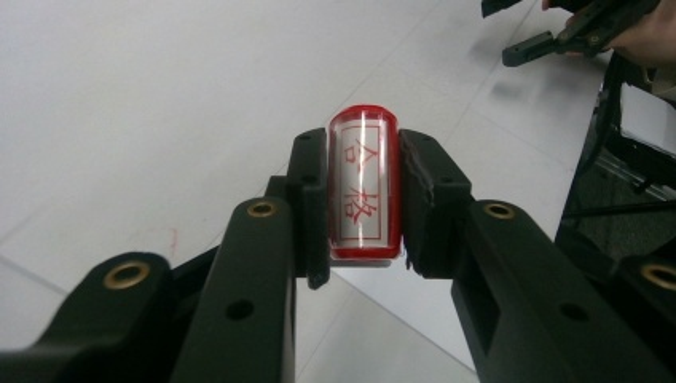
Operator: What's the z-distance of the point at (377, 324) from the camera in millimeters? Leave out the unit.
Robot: 214
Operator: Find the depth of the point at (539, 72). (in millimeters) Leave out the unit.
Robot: 367
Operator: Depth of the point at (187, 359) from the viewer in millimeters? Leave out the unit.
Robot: 46
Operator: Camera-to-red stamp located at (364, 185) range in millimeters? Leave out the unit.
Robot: 104
